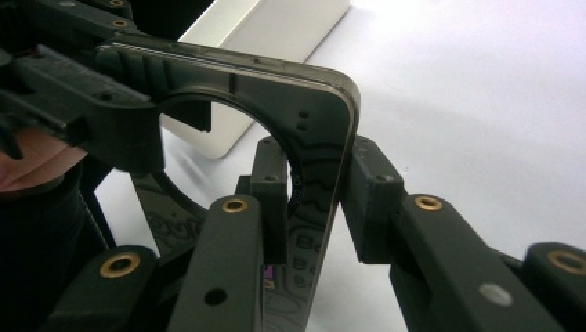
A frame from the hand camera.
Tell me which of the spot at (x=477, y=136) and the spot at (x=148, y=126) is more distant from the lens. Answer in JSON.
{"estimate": "spot at (x=477, y=136)"}

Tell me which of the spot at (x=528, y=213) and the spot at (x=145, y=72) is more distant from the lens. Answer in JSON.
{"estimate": "spot at (x=528, y=213)"}

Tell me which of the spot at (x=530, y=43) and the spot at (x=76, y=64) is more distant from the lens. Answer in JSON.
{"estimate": "spot at (x=530, y=43)"}

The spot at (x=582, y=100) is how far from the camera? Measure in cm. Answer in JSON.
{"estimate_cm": 19.1}

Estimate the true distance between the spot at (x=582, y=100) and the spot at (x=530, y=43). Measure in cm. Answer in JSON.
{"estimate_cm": 6.6}

